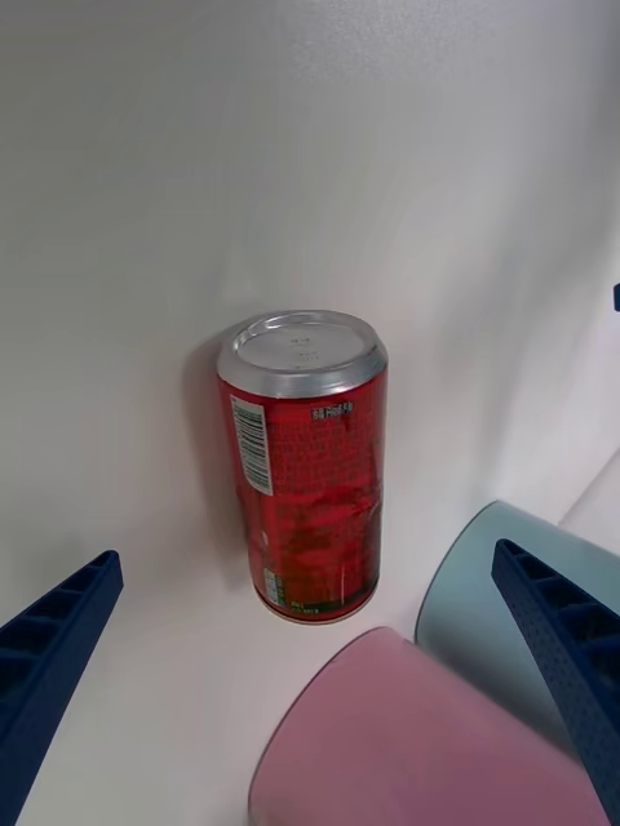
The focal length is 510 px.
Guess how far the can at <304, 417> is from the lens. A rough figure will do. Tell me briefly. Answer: From the lens, the can at <304, 417> is about 14 cm away.
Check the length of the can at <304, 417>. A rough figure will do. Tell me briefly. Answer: Judging from the image, the can at <304, 417> is about 11 cm long.
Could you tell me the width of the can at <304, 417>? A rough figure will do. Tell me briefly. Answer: The can at <304, 417> has a width of 5 cm.
